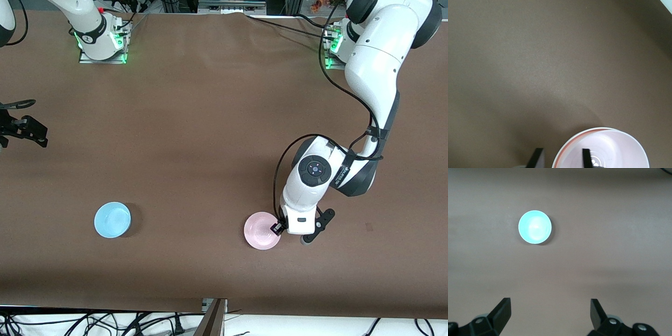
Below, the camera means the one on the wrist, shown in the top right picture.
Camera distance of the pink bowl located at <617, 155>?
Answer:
0.224 meters
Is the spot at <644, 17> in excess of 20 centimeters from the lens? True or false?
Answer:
true
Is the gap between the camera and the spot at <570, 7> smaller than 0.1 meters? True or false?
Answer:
false
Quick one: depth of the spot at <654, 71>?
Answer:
0.249 meters
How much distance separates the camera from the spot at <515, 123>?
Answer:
0.230 meters
